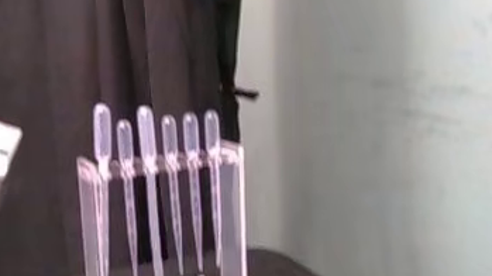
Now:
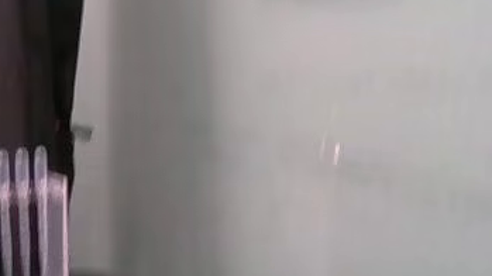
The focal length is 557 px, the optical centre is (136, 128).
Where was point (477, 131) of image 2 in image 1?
out of view
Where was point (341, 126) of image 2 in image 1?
out of view
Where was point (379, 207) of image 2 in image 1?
out of view
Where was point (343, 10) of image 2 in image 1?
out of view
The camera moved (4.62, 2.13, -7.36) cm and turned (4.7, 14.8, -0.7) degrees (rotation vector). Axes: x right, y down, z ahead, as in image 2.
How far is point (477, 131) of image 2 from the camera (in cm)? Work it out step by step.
In image 1: out of view, so can't triangulate
Depth ≈ 62.4 cm
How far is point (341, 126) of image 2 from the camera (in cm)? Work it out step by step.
In image 1: out of view, so can't triangulate
Depth ≈ 78.1 cm
